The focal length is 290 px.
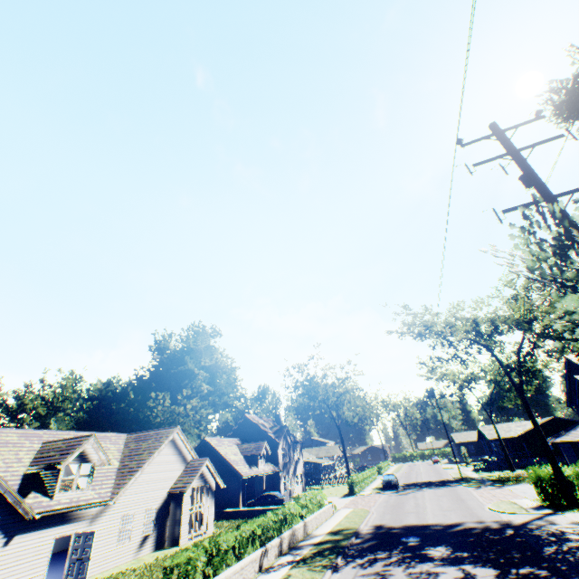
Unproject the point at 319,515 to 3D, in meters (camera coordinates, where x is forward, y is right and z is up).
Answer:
(22.73, 2.38, -17.73)

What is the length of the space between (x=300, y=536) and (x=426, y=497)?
17.7 m

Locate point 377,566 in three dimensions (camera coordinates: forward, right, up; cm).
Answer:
(1314, 400, -1259)

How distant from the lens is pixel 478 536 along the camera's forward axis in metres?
15.8

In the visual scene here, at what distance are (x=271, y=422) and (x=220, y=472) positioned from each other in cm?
1803

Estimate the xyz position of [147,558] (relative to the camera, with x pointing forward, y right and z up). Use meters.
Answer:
(18.31, -9.01, -17.02)

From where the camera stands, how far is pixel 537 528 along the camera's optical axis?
15.7 meters

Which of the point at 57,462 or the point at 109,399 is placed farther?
the point at 109,399

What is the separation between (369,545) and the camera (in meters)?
16.3

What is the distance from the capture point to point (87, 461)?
17.5 meters

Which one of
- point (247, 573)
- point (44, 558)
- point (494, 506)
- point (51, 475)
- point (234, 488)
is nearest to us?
point (247, 573)

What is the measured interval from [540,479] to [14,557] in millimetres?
32081

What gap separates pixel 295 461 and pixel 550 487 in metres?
33.3

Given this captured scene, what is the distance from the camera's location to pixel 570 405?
32.4 meters

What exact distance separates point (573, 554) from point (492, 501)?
14.1 m

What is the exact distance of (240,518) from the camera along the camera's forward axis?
91.0 feet

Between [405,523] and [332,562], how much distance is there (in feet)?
29.9

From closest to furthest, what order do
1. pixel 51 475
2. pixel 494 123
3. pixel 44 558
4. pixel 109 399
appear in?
1. pixel 494 123
2. pixel 44 558
3. pixel 51 475
4. pixel 109 399

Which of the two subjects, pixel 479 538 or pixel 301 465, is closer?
pixel 479 538

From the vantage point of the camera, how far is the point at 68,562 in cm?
1527

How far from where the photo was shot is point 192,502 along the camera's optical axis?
25875 mm

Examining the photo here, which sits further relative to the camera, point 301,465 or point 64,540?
point 301,465

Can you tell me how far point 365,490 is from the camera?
38219mm
